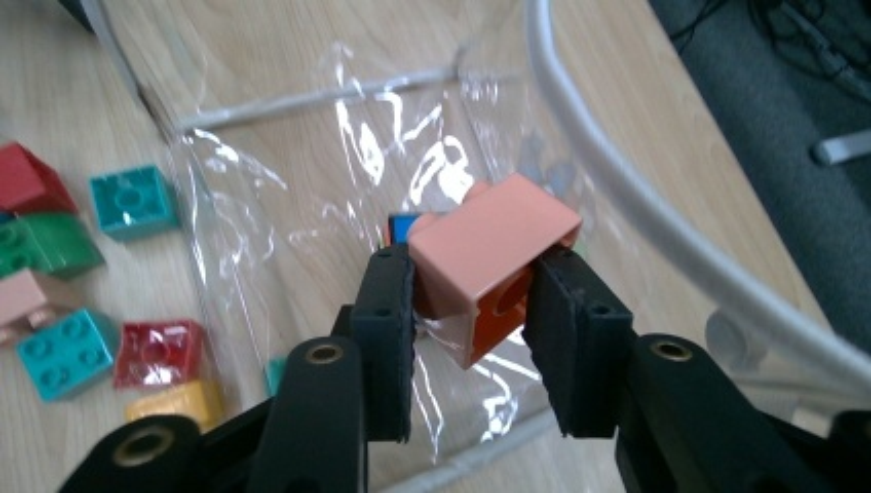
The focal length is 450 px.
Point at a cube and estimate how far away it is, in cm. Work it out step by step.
Position in the image: (132, 198)
Edge pixels: (126, 172), (141, 238)
Size in the image = √((141 − 126)² + (238 − 172)²) = 68 px
Actual size ≈ 3.6 cm
Distance from the camera = focal length × actual size / size in the image = 450 × 3.6 / 68 = 23.8 cm
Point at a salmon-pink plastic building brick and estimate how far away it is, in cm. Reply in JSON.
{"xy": [473, 266], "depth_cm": 8.7}
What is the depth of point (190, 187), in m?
0.26
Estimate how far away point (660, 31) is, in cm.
38.3
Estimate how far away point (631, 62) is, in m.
0.36
